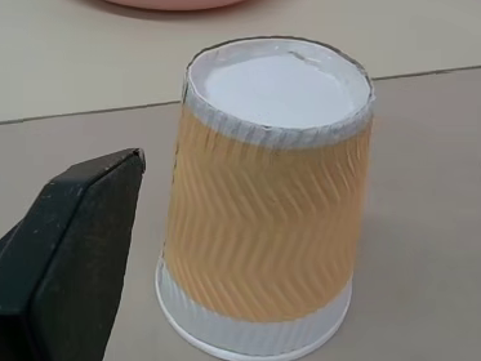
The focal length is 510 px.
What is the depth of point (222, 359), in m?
0.160
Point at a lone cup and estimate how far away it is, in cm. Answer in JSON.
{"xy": [270, 200], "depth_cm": 14.2}
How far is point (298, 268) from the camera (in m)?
0.160
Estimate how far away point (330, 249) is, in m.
0.163
